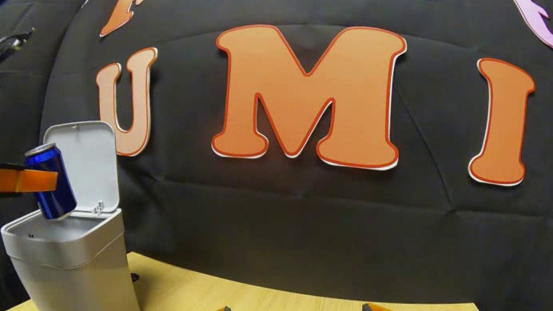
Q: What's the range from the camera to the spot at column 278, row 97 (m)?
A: 0.491 metres or so.
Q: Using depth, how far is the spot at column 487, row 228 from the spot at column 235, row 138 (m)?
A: I'd say 0.616 metres.
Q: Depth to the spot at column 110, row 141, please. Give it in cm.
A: It's 43.7 centimetres away.
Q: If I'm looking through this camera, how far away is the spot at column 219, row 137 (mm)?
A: Somewhere near 535 millimetres.
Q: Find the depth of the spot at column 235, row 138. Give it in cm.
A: It's roughly 52.6 centimetres from the lens.
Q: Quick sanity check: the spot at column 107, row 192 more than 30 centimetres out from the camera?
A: yes
